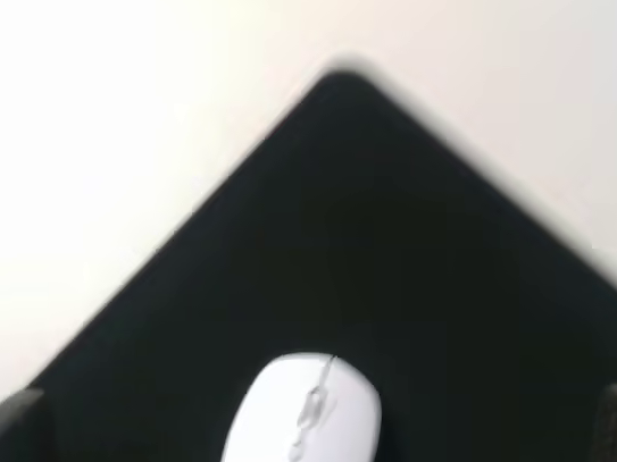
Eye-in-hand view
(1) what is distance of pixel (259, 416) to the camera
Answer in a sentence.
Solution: It's about 11.3 inches away.
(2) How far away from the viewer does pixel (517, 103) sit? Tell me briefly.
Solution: Looks like 12.6 inches.
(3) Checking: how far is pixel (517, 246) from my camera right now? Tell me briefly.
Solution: 12.3 inches from the camera.
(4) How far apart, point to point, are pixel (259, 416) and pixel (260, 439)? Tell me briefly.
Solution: approx 0.4 inches
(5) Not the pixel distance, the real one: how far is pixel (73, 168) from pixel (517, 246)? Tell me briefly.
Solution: Around 8.2 inches.
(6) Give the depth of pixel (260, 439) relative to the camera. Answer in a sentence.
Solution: It's about 11.1 inches away.
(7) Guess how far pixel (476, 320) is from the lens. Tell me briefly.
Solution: Roughly 12.1 inches.
